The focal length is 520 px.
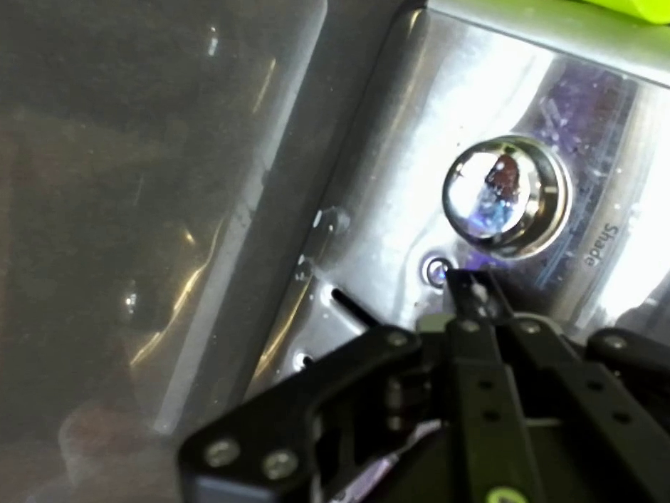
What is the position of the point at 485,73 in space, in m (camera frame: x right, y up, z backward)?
(0.050, 0.059, -0.168)

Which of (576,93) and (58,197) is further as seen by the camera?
(58,197)

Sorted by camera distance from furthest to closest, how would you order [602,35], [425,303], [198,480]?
1. [425,303]
2. [602,35]
3. [198,480]

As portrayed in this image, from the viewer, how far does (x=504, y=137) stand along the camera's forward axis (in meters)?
0.16

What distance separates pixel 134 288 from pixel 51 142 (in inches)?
2.73

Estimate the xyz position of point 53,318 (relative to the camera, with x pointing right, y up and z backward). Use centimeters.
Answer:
(-10.9, -2.6, -21.4)

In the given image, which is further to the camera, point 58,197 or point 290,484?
point 58,197

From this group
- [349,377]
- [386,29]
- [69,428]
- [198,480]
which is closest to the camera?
[198,480]

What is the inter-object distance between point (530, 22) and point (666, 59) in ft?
0.14

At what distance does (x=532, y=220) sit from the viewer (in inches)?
5.93

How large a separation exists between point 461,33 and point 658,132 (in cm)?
7.3

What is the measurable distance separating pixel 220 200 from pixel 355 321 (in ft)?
0.26

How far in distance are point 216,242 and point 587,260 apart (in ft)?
0.51

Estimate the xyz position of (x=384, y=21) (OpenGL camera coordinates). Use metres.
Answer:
(0.021, 0.098, -0.220)

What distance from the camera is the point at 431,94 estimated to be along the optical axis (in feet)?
0.60

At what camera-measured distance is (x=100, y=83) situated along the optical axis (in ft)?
0.60

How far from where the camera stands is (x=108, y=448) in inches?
10.35

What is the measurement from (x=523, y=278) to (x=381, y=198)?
0.207 ft

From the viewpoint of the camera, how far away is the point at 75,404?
23.9cm

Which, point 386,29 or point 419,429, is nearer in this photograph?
point 419,429

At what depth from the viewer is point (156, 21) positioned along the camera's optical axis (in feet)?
0.60

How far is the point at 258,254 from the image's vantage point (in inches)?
9.86

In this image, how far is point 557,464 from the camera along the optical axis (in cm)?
8.3
